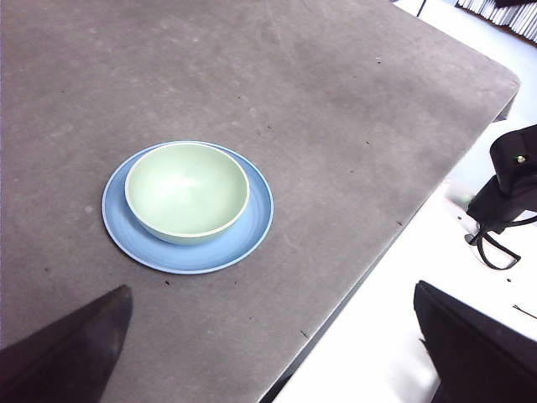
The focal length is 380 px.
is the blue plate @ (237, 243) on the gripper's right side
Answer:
No
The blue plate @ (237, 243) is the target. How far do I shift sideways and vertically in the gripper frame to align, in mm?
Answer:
Left: 46 millimeters / down: 138 millimeters.
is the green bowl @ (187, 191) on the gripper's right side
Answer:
No
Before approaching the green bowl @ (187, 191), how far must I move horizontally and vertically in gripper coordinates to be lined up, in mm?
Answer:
Left: 115 millimeters / down: 90 millimeters.
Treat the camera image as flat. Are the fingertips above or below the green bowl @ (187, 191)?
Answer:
Below.
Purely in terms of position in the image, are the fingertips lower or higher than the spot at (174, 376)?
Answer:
Higher.
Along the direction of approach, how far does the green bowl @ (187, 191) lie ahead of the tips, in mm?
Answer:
About 368 millimeters.
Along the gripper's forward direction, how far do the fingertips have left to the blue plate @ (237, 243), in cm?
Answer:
31.0 centimeters.
